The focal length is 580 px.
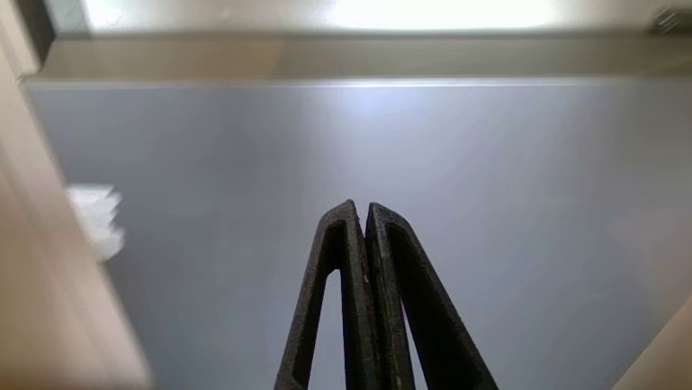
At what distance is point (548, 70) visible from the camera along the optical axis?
433mm

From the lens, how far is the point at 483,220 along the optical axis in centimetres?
51.5

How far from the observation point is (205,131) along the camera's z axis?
42.7cm

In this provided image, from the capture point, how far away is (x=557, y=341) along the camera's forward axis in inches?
26.32

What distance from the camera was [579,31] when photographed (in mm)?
468

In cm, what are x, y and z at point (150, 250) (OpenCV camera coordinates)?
(-17.9, 5.1, 51.5)

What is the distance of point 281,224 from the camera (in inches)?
19.71

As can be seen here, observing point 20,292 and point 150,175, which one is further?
point 20,292

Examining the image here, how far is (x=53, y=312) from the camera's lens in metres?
0.719

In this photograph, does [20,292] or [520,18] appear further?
[20,292]

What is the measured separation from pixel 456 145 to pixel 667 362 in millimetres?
665

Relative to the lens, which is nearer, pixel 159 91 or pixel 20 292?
pixel 159 91

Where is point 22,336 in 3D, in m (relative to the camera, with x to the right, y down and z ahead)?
(-0.445, 0.193, 0.753)

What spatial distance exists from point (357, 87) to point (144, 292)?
1.006ft

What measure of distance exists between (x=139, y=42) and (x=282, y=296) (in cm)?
27.6

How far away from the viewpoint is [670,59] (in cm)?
44.7

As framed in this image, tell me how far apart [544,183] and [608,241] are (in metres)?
0.112

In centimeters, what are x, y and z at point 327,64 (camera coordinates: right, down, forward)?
(-1.5, -9.3, 42.1)

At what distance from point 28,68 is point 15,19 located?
4.3 cm

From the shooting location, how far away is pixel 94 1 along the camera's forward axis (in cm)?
42.0

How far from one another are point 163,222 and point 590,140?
0.354m
